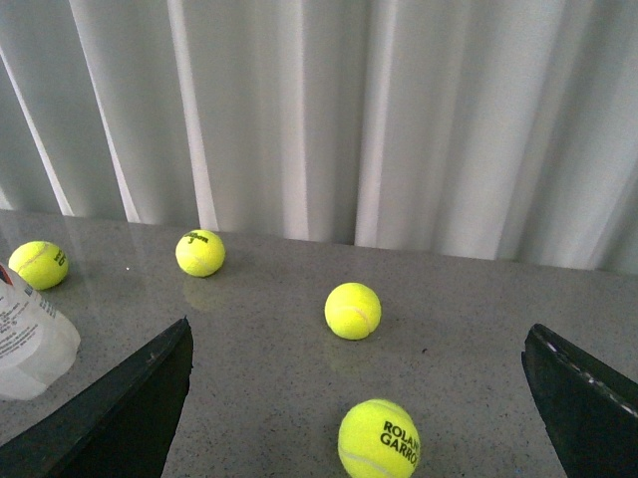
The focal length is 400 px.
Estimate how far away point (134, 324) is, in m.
0.501
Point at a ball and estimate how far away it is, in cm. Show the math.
Position in the image: (379, 438)
Edges: (338, 438), (420, 438)
Span in pixels = 420 - 338 = 82 px
Physical span: about 6.8 cm
Distance = focal length * physical span / span in pixels = 400 * 6.8 / 82 = 33.2 cm
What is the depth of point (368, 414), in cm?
33.3
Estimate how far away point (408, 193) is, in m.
0.631
